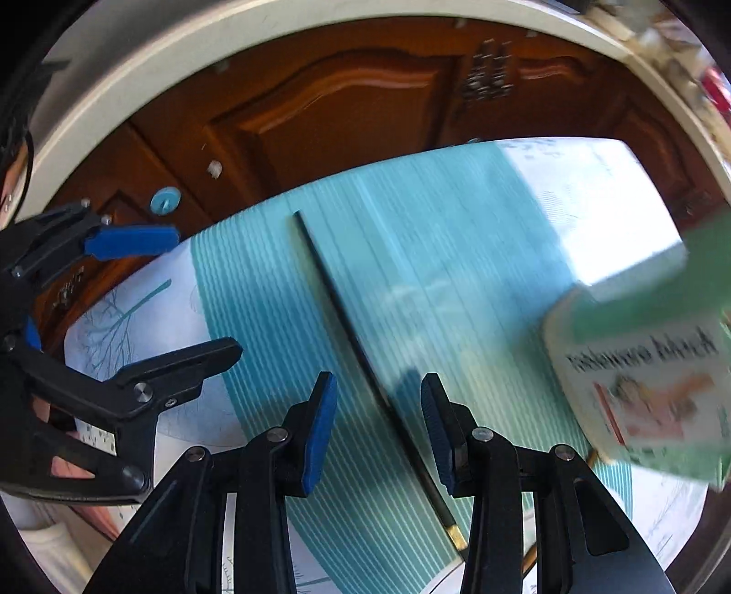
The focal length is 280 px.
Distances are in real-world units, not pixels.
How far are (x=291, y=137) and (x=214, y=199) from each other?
0.345 feet

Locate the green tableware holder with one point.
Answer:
(640, 365)

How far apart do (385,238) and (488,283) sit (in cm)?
5.3

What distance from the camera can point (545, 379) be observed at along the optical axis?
119 mm

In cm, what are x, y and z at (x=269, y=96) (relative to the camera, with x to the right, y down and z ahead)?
(-9.0, -18.0, 17.0)

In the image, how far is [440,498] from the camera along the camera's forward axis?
4.13 inches

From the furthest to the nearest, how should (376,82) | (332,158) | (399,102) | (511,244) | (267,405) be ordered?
(332,158), (399,102), (376,82), (511,244), (267,405)

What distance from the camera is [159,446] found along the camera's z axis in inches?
3.91

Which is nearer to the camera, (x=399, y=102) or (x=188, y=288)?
(x=188, y=288)

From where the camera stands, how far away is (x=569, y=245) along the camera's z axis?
0.14 meters

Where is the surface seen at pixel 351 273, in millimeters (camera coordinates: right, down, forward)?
(-12, -17, 122)

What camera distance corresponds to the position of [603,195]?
14.8cm

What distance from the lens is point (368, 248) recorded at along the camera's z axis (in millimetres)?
125

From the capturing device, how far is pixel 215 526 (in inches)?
1.83

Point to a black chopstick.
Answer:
(338, 301)

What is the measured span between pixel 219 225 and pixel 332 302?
0.07 metres

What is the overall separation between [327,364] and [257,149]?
0.751ft

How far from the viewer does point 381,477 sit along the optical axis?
4.17 inches

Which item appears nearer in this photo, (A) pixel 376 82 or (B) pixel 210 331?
(B) pixel 210 331
